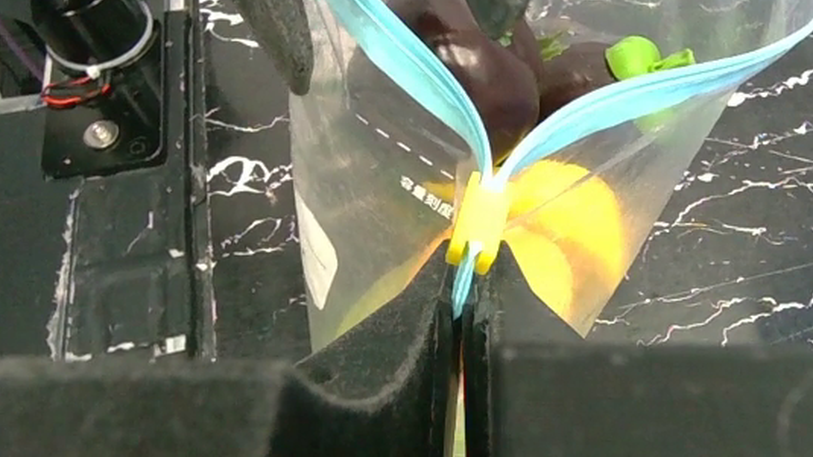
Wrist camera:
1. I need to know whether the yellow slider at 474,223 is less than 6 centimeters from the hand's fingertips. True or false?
True.
